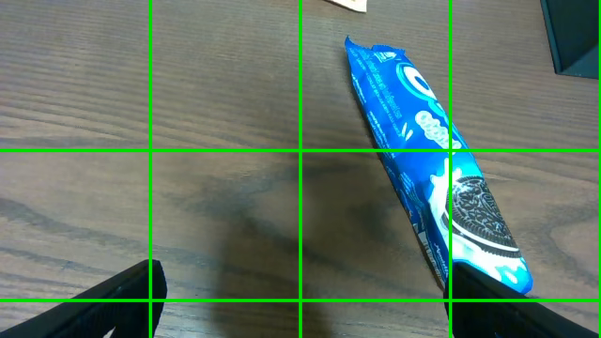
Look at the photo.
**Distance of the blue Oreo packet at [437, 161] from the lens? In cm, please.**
16.9 cm

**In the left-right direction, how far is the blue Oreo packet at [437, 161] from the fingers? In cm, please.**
7.5 cm to the right

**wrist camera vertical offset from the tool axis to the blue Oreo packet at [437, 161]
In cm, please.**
0.2 cm up

